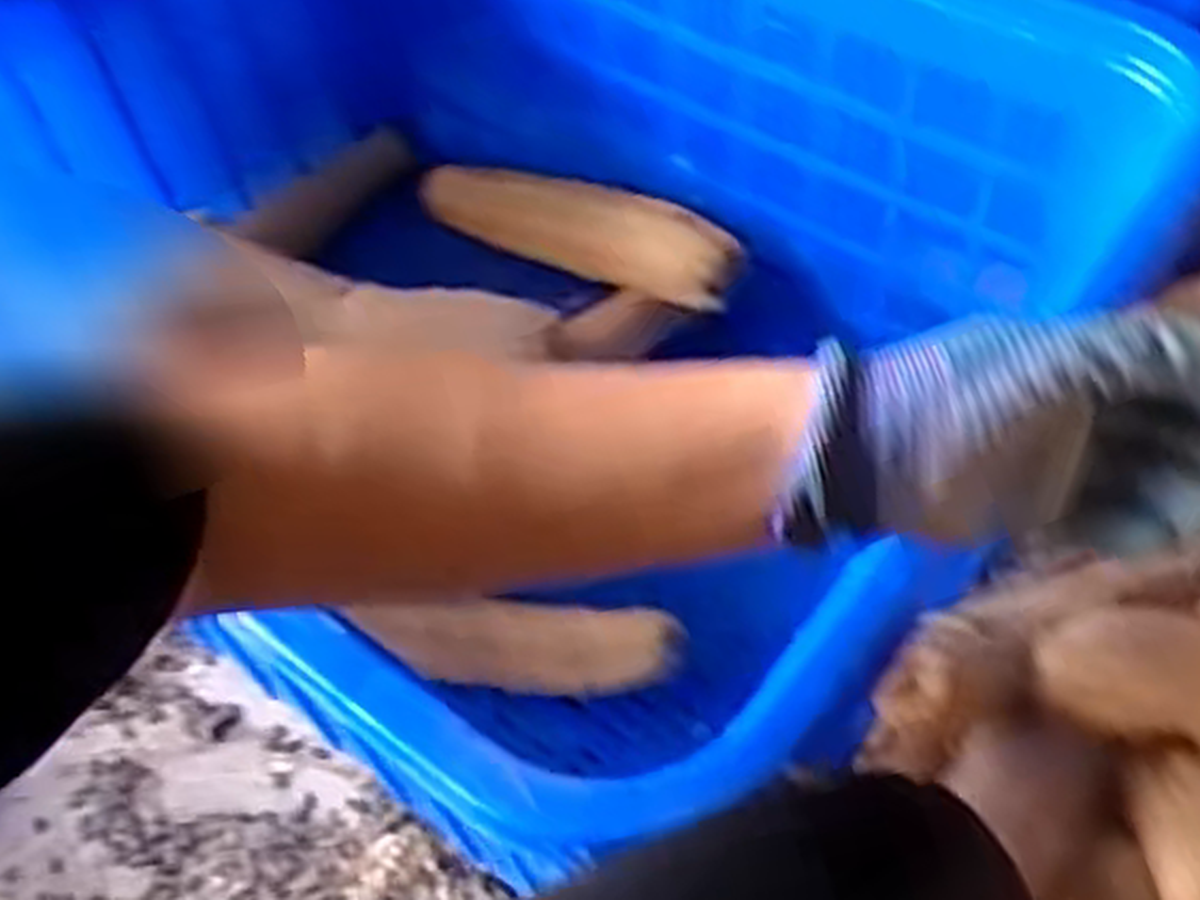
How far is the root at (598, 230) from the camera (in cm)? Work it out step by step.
Opposite edges: (423, 181), (735, 273)
Real size: about 26.3 cm
Size in the image = sqrt((735 - 423)^2 + (273 - 181)^2) = 325 px
Focal length: about 1360 px
Depth = focal length * real size / size in the image = 1360 * 26.3 / 325 = 110.1 cm
